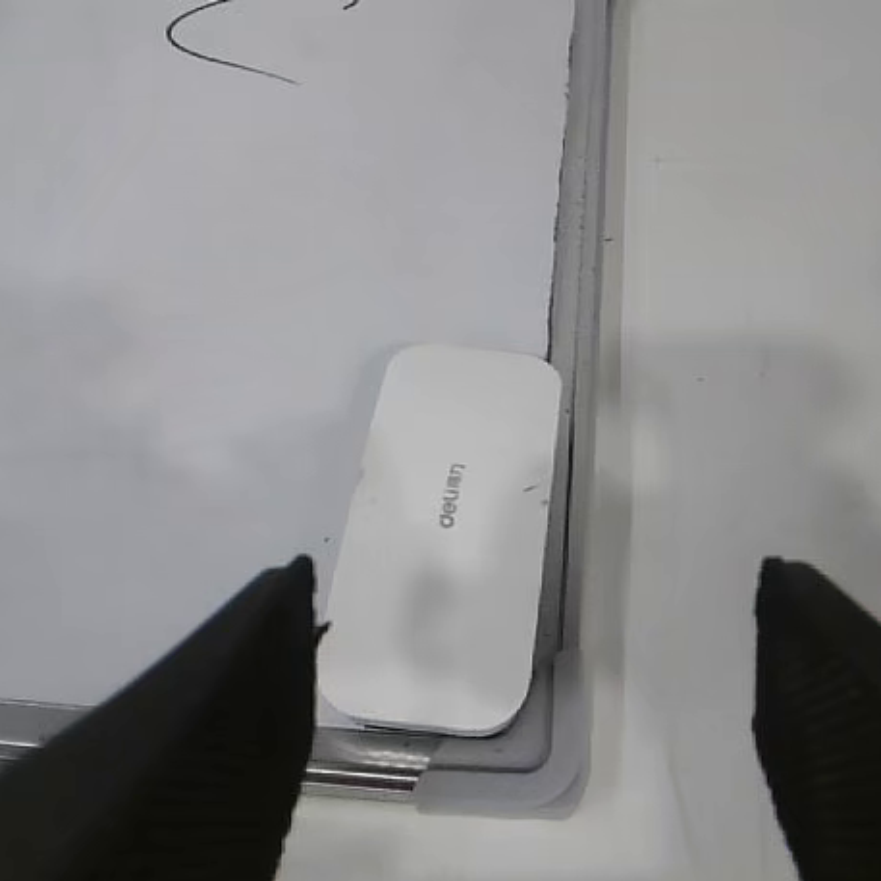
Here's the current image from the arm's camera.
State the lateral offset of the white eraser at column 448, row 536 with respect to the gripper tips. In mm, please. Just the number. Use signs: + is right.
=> -23
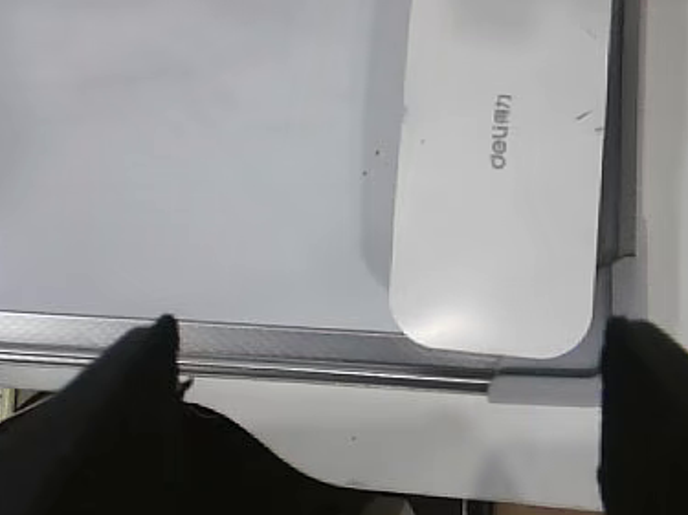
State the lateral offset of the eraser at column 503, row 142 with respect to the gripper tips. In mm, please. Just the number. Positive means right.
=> +38
